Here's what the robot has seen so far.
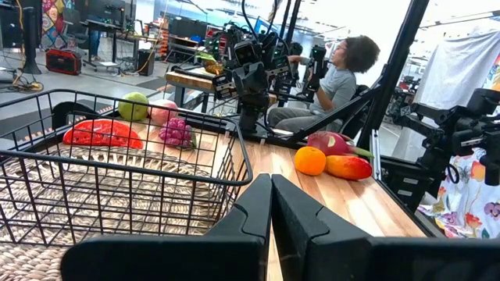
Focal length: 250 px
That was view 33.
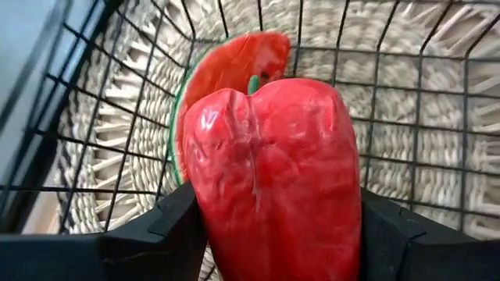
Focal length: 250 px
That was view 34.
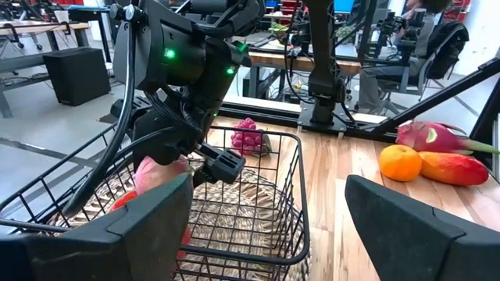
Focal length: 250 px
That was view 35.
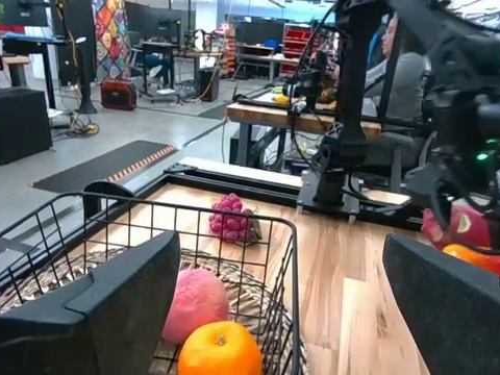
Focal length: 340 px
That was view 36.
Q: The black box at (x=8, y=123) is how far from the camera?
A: 288.2 cm
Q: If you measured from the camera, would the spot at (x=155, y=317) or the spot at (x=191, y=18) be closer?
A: The spot at (x=155, y=317)
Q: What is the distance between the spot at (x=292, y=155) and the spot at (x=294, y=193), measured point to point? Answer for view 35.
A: 12.8 cm
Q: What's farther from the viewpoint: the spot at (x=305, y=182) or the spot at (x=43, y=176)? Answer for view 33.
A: The spot at (x=305, y=182)
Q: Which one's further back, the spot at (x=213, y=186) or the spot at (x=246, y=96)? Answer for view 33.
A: The spot at (x=246, y=96)
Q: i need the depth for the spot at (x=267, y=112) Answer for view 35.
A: 74.3 cm
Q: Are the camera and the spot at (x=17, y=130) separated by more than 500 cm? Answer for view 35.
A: No
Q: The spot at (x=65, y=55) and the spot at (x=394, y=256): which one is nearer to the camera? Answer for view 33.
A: The spot at (x=394, y=256)
